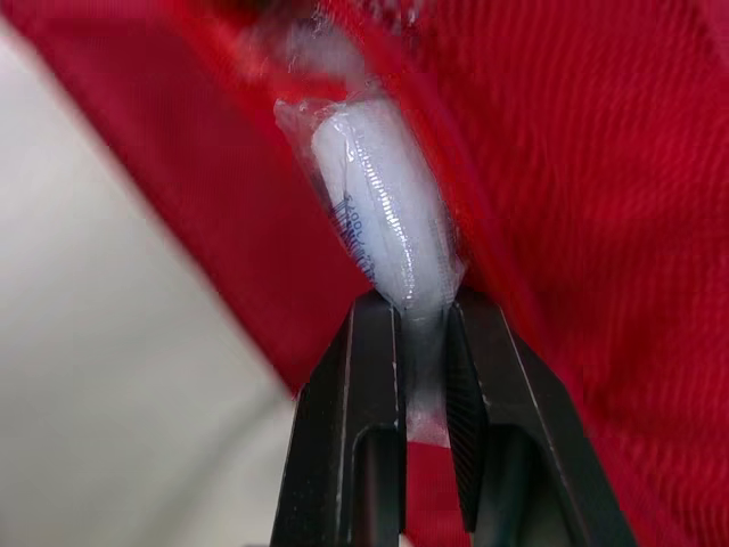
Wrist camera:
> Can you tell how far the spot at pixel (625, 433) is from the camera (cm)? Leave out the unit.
9.4
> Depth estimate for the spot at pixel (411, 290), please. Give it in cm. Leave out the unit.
7.8
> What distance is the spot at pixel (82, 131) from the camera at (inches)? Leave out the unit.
5.2
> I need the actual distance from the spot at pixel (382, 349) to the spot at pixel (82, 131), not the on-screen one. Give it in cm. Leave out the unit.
12.1
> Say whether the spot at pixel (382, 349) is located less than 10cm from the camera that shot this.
yep
